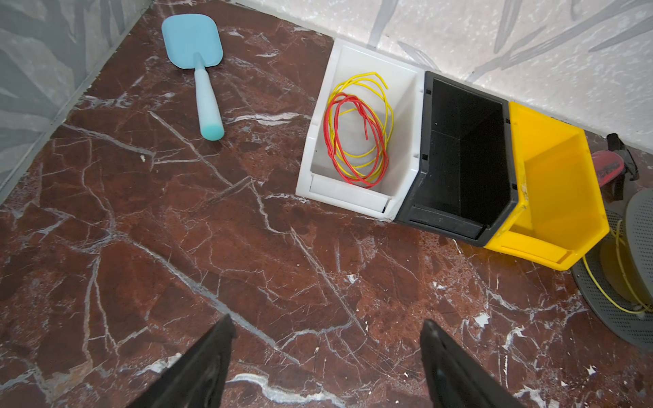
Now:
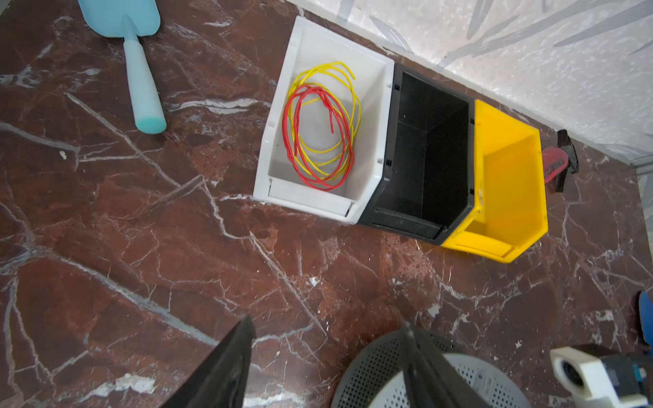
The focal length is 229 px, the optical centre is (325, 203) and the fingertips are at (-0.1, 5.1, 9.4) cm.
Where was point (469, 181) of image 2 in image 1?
[510, 176]
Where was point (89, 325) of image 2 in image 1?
[150, 304]
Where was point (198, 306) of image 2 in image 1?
[243, 294]
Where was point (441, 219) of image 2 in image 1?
[482, 218]
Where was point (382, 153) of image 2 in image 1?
[418, 149]
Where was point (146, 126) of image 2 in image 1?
[208, 133]
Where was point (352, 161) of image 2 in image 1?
[386, 164]
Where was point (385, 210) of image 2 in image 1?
[423, 207]
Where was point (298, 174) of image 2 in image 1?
[337, 171]
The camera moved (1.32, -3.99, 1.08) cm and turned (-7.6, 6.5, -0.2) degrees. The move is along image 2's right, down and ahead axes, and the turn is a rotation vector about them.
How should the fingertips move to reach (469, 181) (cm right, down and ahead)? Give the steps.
Match in image 1: (510, 176)
Lens distortion: small
Corrected for the turn = (510, 176) rotated by (7.6, -6.5, 0.2) degrees = (474, 149)
Parallax in y = 149 - 181 = -32 px
Pixels from centre = 149 - 203 = -54 px
Depth = (focal length × move down - pixels from centre × move ahead) / parallax = (229 × (-3.99) - (-54) × 1.08) / (-32) = (-913.71 - (-58.32)) / (-32) = -855.39 / (-32) = 26.7 cm
Right of the camera ≈ 16.8 cm
Down from the camera ≈ -2.4 cm
From the fingertips = (right, down, depth) - fingertips = (16.8, -2.4, 26.7) - (-0.1, 5.1, 9.4) = (16.9, -7.5, 17.3) cm
Would the fingertips close on that exact spot? no
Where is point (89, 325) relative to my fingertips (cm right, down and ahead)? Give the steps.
Match in image 1: (150, 304)
Lens distortion: small
Corrected for the turn = (150, 304) rotated by (7.6, -6.5, 0.2) degrees = (115, 277)
Parallax in y = 277 - 325 = -48 px
Pixels from centre = 277 - 203 = 74 px
Depth = (focal length × move down - pixels from centre × move ahead) / parallax = (229 × (-3.99) - 74 × 1.08) / (-48) = (-913.71 - 79.92) / (-48) = -993.63 / (-48) = 20.7 cm
Right of the camera ≈ -21.4 cm
Down from the camera ≈ 10.4 cm
From the fingertips = (right, down, depth) - fingertips = (-21.4, 10.4, 20.7) - (-0.1, 5.1, 9.4) = (-21.3, 5.3, 11.3) cm
Would the fingertips close on that exact spot? no
